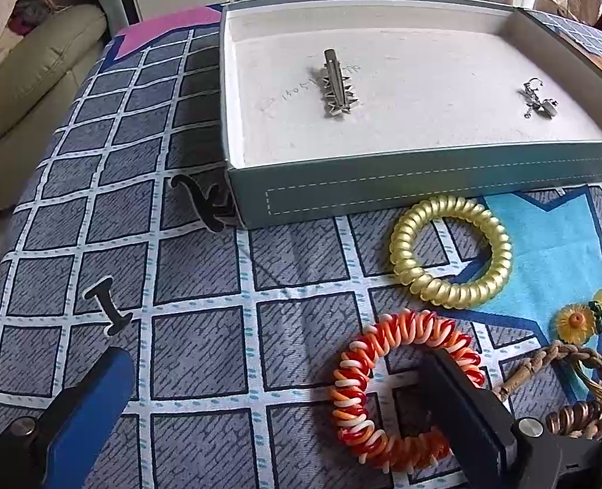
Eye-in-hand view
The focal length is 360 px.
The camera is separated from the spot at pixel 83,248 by 15.8 centimetres.
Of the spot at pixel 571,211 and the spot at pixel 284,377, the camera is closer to the spot at pixel 284,377.
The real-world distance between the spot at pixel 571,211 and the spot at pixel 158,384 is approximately 21.4 centimetres.
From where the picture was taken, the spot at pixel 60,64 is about 57.6 centimetres away.
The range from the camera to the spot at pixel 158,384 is 11.9 centimetres.
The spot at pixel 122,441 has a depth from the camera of 10.7 centimetres.
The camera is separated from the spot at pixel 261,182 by 13.2 centimetres.
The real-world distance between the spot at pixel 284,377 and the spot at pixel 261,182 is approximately 7.1 centimetres.
